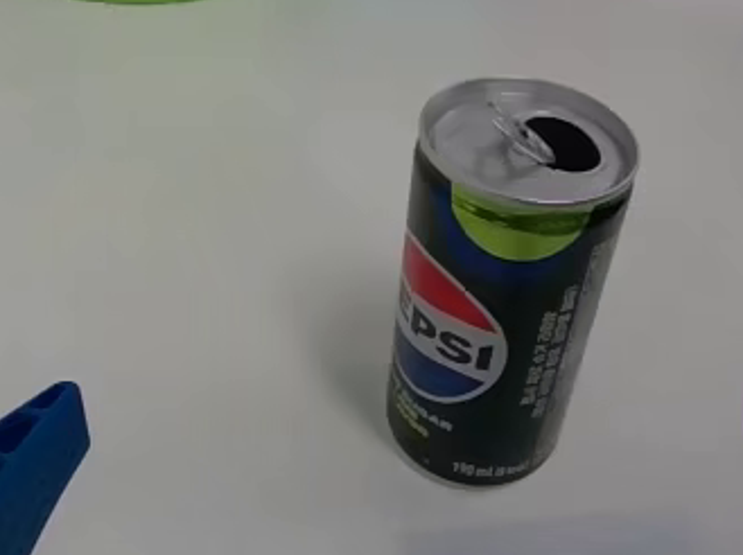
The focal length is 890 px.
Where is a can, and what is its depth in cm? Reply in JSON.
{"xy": [513, 224], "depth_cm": 19.2}
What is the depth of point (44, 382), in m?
0.26
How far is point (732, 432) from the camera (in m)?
0.27
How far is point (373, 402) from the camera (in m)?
0.26
